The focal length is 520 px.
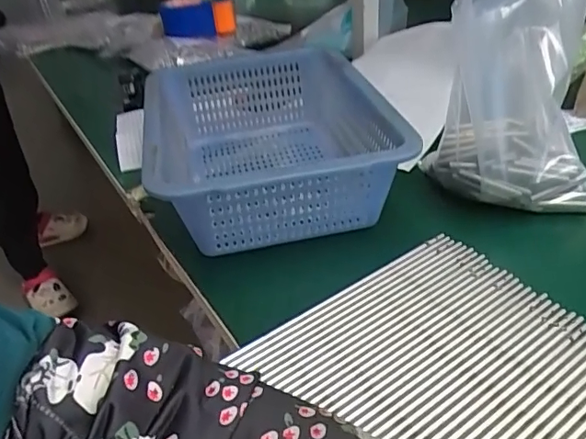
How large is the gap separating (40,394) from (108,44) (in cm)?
108.7

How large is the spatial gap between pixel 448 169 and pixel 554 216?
0.348ft

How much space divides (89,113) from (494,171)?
1.01 meters

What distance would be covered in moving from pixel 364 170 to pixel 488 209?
0.17m

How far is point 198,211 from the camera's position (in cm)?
41.6

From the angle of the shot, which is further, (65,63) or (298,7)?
(298,7)

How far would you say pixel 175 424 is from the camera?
0.688 ft

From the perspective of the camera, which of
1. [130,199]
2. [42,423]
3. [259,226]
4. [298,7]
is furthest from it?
[298,7]

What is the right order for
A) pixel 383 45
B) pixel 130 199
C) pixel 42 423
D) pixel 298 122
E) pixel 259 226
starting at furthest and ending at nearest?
pixel 383 45 → pixel 298 122 → pixel 130 199 → pixel 259 226 → pixel 42 423

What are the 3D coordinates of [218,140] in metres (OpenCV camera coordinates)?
(-0.095, -0.100, 0.656)

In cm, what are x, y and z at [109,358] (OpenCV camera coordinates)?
(-8.0, 6.1, 22.5)

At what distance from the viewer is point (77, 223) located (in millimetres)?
1907

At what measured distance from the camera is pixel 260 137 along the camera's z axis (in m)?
0.65

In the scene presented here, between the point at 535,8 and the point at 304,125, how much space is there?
1.053ft

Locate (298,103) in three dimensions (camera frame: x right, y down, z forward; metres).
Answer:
(0.007, -0.153, 0.676)

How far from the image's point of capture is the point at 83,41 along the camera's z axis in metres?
1.19

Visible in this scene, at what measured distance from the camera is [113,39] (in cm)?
112.4

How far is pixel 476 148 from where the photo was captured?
1.636 ft

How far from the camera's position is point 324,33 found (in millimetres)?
898

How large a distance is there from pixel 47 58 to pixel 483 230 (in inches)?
46.78

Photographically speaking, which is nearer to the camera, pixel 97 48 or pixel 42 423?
pixel 42 423

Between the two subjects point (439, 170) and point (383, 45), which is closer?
point (439, 170)

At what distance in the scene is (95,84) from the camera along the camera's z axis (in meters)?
1.17
